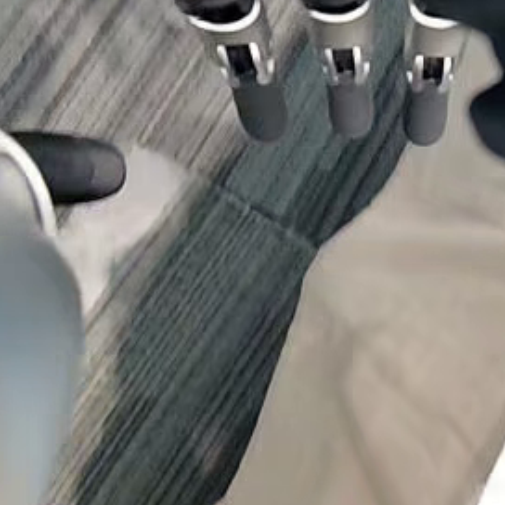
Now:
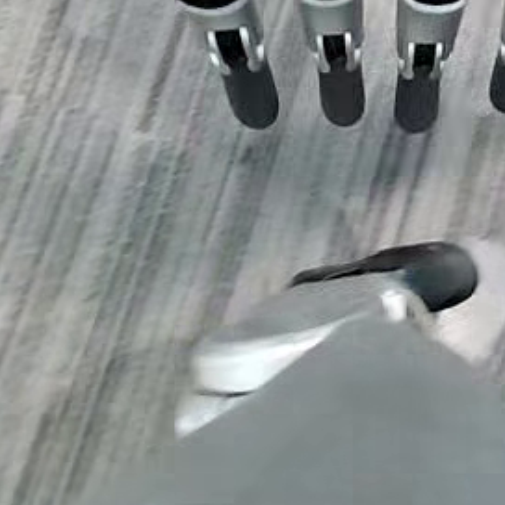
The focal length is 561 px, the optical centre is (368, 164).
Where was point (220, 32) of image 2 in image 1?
on the gripper
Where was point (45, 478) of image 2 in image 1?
out of view
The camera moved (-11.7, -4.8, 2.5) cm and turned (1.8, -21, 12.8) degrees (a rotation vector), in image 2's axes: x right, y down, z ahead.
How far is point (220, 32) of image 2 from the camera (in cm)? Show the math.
Match in image 1: it moves with the camera, so can't triangulate
Depth ~ 13.4 cm
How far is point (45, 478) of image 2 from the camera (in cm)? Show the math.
Match in image 1: out of view, so can't triangulate
Depth ~ 53.9 cm
